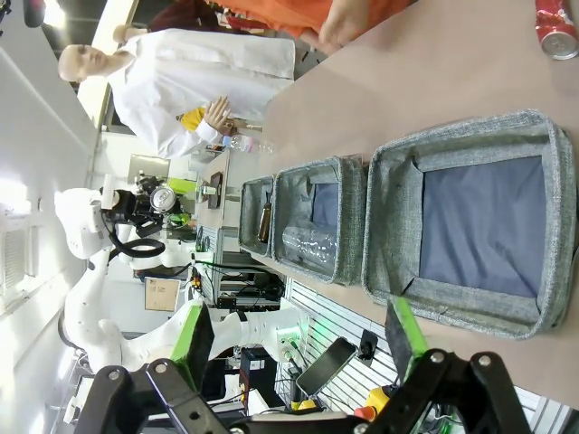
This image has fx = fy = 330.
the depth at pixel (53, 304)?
125.0 inches
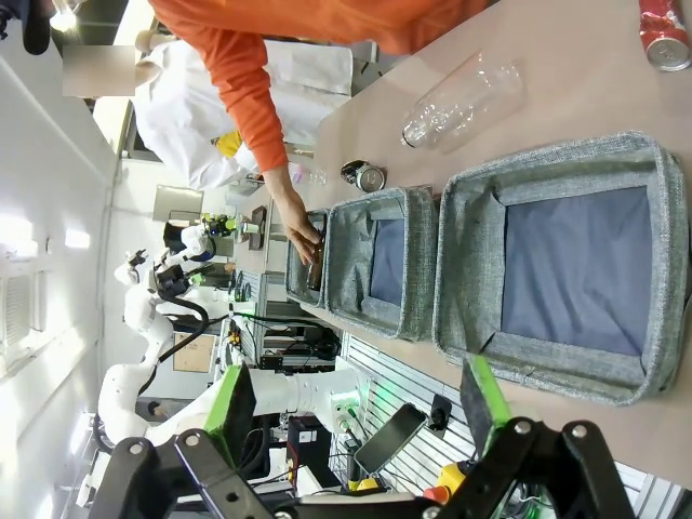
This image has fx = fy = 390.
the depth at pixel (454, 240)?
18.9 inches
